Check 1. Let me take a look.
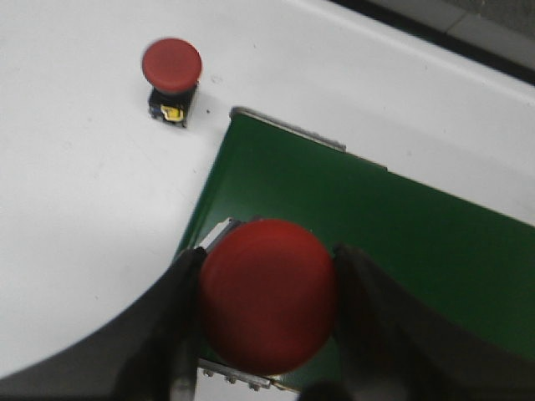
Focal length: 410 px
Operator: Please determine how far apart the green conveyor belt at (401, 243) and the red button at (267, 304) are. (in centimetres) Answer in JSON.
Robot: {"estimate_cm": 19.3}
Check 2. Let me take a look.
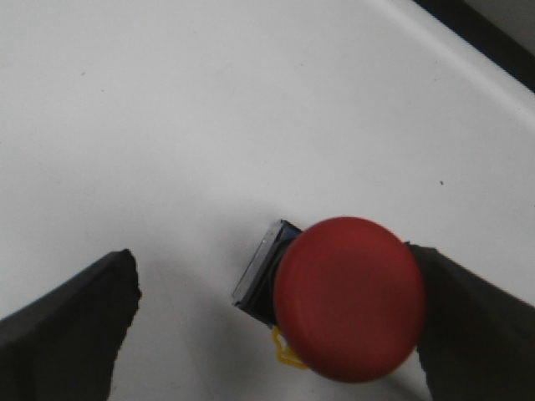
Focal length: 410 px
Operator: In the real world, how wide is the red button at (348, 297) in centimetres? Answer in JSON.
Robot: {"estimate_cm": 3.8}
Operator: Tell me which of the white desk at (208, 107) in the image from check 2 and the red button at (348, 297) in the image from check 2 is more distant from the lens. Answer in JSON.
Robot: {"estimate": "white desk"}
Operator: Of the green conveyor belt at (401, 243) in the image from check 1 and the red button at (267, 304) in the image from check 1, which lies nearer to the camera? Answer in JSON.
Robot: {"estimate": "red button"}
